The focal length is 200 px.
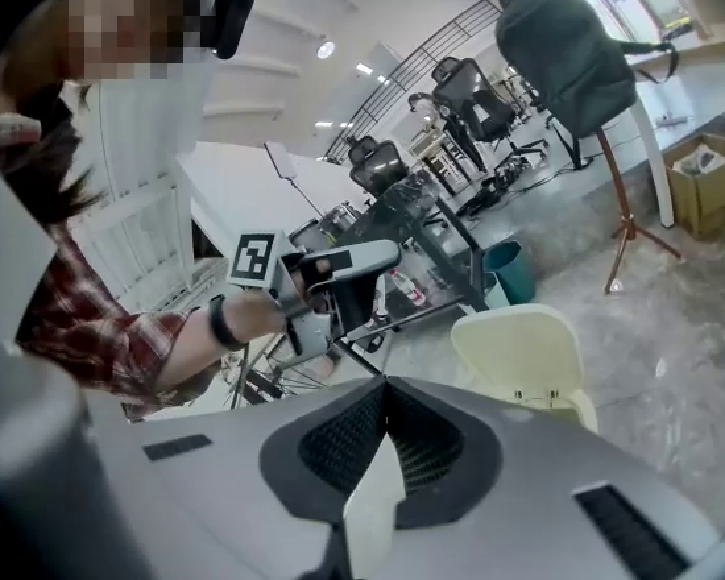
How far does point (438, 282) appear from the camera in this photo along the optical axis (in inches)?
39.63

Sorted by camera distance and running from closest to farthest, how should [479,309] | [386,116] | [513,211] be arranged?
[479,309] → [513,211] → [386,116]

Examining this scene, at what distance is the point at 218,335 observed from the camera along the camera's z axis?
0.597ft

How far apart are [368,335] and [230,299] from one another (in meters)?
1.080

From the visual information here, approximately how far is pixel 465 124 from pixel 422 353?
6.899ft

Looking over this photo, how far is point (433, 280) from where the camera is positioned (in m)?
1.078

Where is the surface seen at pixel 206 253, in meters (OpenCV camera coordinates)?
(-3.061, -0.669, 3.361)

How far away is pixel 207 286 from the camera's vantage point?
4173 millimetres

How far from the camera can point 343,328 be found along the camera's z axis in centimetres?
24.4

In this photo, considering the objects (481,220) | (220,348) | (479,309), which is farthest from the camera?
(481,220)

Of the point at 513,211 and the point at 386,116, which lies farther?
the point at 386,116

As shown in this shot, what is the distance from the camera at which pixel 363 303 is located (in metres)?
0.250

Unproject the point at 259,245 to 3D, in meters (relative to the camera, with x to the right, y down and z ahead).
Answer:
(-0.112, -0.046, 0.201)

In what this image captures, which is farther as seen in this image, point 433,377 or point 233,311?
point 433,377

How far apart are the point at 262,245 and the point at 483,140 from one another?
7.079 feet

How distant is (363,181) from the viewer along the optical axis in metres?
1.731

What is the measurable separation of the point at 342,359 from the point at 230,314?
84.52 inches

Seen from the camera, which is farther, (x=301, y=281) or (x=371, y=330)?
(x=371, y=330)

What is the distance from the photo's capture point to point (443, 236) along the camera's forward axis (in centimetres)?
171.3

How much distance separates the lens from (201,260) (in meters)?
3.475

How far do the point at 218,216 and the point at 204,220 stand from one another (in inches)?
37.22

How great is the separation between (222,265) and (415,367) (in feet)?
16.097

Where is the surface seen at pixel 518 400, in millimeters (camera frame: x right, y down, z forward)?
(296, 220, 289)
